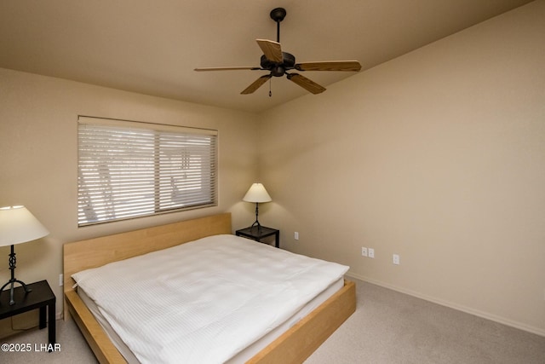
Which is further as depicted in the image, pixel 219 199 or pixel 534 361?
pixel 219 199

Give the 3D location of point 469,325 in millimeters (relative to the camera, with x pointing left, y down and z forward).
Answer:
(-1849, 1342, 2307)

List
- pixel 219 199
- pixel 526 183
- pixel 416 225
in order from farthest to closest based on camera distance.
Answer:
pixel 219 199 > pixel 416 225 > pixel 526 183

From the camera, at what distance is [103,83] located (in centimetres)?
268

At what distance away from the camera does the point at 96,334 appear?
1.77 meters

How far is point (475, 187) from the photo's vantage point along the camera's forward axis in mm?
2441

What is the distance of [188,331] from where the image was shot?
1.45 meters

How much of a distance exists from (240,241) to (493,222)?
273 centimetres

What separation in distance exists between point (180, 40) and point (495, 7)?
2770mm

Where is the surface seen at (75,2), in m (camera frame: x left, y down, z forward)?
(1.29, -1.17, 1.61)

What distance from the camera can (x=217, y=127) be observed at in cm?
389

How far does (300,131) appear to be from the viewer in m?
3.91

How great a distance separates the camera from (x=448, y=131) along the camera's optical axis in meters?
2.58

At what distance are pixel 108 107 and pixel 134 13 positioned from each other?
1.37m

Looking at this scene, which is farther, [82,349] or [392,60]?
[392,60]

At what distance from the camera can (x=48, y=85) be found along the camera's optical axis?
2398mm

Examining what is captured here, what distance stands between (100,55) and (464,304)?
4.26 metres

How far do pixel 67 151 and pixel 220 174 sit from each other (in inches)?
75.2

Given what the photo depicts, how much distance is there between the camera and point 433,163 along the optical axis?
2.69 m

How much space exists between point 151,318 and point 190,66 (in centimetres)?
230

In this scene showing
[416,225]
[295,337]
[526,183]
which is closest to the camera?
[295,337]

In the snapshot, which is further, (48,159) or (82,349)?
(48,159)

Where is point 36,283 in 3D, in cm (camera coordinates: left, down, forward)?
(221, 95, 230)
